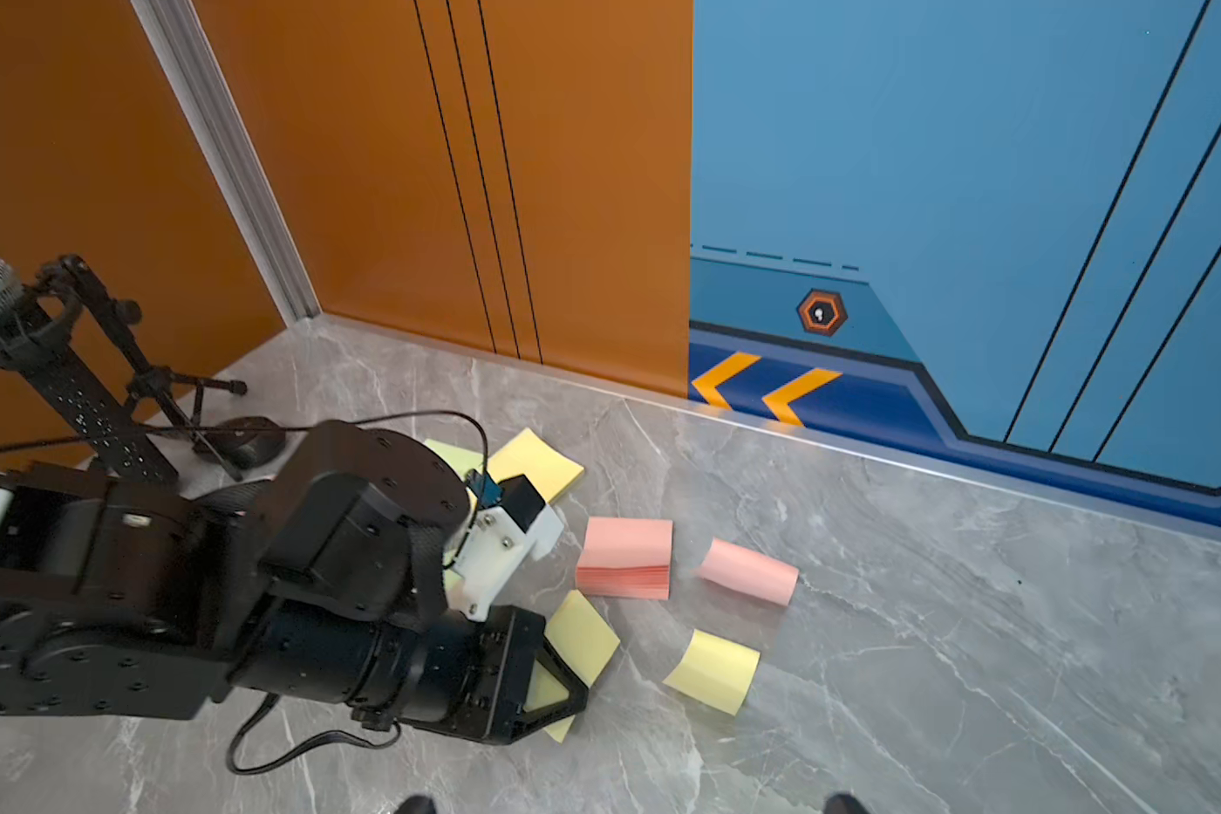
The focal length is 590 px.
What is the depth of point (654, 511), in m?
0.549
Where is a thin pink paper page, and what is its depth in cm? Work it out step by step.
Pixel: (744, 571)
Edge pixels: (706, 557), (793, 588)
Size in pixels = √((793 - 706)² + (588 - 557)²) = 92 px
Physical size ≈ 7.4 cm
Distance = focal length × physical size / size in pixels = 590 × 7.4 / 92 = 47.5 cm
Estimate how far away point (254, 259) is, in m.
0.816
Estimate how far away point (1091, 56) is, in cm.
37.8
